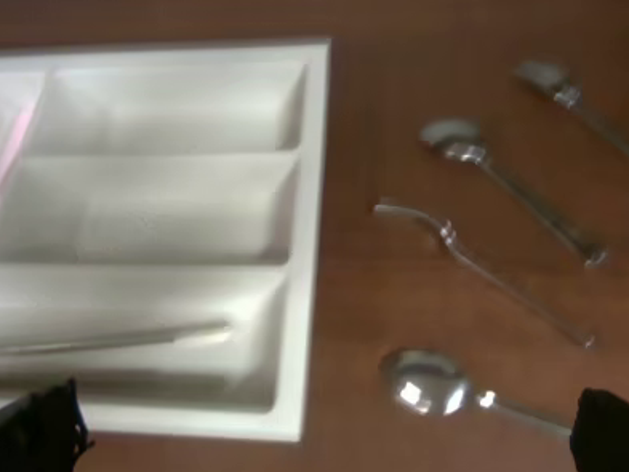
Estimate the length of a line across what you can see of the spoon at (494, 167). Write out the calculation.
Real size ≈ 17.8 cm
Edges: (434, 122), (605, 250)
Size in the image = √((605 − 434)² + (250 − 122)²) = 214 px
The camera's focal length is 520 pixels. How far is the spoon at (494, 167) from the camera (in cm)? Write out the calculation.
Depth = focal length × real size / size in the image = 520 × 17.8 / 214 = 43.3 cm
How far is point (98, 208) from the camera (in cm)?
46.9
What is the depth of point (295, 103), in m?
0.490
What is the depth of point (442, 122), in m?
0.473
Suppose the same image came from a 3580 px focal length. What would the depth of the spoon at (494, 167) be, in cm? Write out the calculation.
Depth = focal length × real size / size in the image = 3580 × 17.8 / 214 = 297.8 cm
